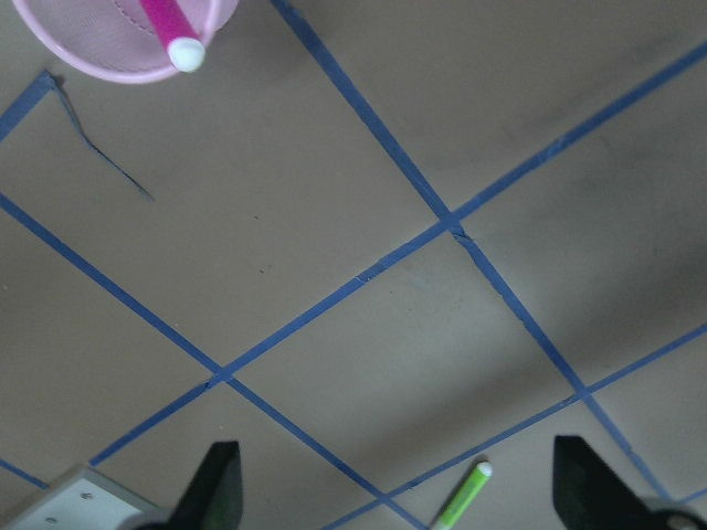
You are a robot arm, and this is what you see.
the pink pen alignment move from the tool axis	8.4 centimeters to the left / 14.3 centimeters up
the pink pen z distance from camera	21.2 centimeters
